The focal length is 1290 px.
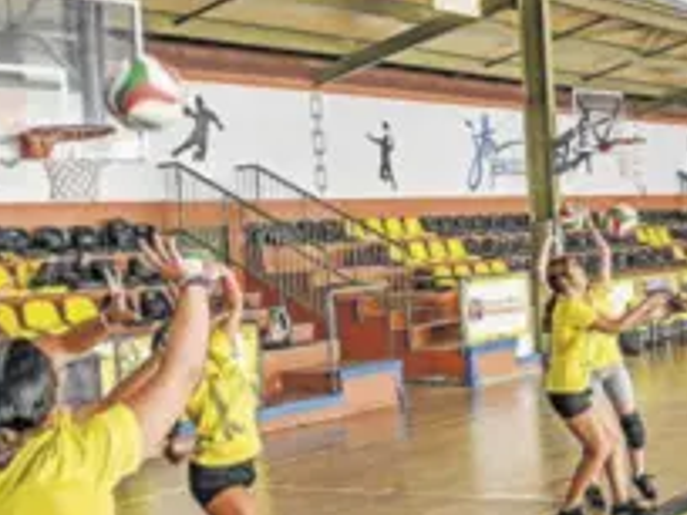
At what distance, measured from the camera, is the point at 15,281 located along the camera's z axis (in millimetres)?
15230

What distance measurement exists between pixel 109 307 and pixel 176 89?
4.30 meters

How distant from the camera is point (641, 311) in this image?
6.98 meters

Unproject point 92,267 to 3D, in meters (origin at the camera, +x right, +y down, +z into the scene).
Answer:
(-2.87, 0.13, 15.96)

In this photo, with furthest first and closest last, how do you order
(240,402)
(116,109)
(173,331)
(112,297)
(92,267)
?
(92,267), (116,109), (240,402), (112,297), (173,331)

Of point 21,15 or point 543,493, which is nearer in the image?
point 543,493

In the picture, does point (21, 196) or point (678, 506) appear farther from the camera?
point (21, 196)

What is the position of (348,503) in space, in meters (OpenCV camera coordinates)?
(0.05, 1.78, 9.41)

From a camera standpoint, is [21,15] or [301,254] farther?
[301,254]

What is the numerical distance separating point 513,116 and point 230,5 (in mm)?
8344

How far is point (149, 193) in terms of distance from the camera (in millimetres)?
17910

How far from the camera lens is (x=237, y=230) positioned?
18.4 m

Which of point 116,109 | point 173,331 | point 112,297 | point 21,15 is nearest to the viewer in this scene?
point 173,331

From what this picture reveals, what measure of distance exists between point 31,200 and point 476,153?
30.2ft

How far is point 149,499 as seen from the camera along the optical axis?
32.8 feet

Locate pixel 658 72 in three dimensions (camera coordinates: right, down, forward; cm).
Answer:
(640, -381, 2579)

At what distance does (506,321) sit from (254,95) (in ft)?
16.5

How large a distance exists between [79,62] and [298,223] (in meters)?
7.87

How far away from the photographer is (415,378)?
1710 centimetres

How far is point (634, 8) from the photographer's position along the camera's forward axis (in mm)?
19046

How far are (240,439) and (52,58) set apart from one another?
244 inches

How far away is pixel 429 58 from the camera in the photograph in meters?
21.8

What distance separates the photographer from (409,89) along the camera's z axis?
22.0 metres
